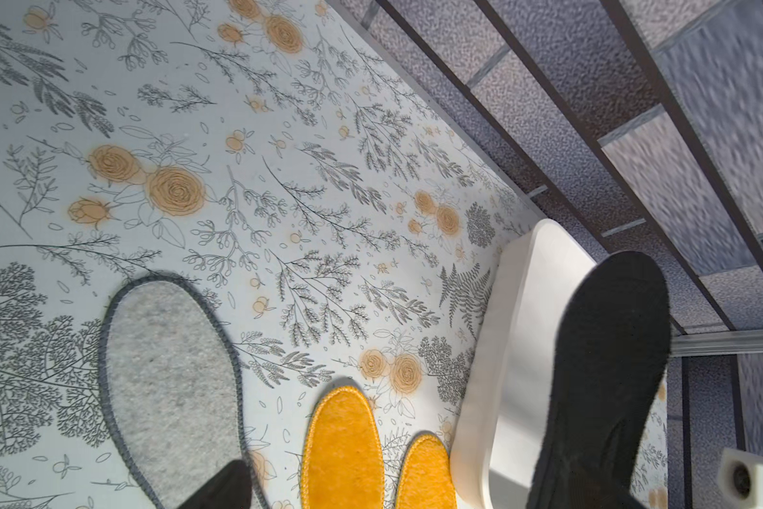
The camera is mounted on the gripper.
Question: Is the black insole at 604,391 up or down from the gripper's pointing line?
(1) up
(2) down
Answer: 2

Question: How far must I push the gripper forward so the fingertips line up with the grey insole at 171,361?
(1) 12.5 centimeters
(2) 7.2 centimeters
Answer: 1

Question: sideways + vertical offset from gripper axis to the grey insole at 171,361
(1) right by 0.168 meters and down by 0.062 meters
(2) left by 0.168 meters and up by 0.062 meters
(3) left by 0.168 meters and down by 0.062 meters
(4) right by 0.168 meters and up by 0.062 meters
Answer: 3

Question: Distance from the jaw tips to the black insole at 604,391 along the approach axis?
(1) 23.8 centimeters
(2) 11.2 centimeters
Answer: 2

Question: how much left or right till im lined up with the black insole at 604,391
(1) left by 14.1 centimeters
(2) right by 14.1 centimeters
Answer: 2

